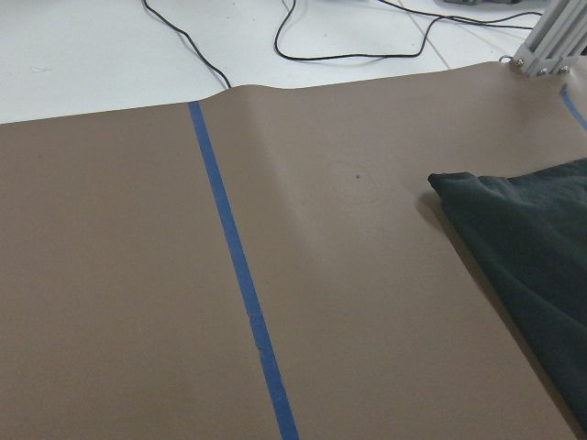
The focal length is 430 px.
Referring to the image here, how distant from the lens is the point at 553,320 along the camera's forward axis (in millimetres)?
311

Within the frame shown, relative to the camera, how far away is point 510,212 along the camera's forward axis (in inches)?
13.48

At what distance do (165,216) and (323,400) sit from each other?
0.174 meters

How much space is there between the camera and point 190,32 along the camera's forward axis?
610 mm

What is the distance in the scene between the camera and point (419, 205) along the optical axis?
1.206ft

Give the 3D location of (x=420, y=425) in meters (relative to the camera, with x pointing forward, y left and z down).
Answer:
(0.270, -0.080, 0.129)

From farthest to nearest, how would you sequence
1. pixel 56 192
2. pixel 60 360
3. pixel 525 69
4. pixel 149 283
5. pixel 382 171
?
pixel 525 69 > pixel 382 171 > pixel 56 192 > pixel 149 283 > pixel 60 360

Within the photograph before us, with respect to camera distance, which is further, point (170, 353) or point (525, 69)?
point (525, 69)

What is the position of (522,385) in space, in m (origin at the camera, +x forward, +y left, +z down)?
(0.294, -0.158, 0.113)

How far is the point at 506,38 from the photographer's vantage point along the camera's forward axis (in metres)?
0.716

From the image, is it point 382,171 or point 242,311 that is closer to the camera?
point 242,311

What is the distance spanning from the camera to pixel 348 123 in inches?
16.06

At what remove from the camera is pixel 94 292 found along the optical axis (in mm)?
287

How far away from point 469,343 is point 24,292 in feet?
1.008

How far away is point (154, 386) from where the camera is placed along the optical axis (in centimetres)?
26.1

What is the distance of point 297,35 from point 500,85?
12.27 inches

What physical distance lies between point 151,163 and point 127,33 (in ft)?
1.117

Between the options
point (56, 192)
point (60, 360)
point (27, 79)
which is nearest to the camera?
point (60, 360)

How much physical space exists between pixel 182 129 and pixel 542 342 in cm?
33.2

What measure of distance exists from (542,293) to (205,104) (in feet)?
1.065

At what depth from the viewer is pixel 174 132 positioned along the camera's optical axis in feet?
1.218

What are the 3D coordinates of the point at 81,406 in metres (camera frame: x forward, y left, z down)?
(0.250, 0.125, 0.108)
